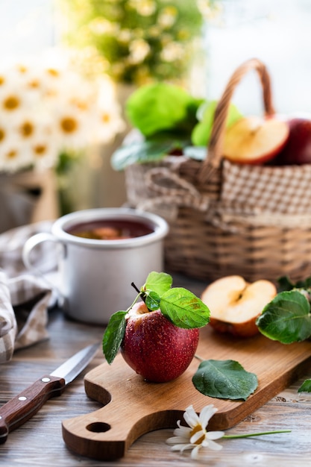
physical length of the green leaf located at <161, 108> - 3.4 in
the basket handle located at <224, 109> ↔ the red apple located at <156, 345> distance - 11.6 in
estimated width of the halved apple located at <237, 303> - 2.7 in
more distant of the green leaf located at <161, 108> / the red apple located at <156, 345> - the green leaf
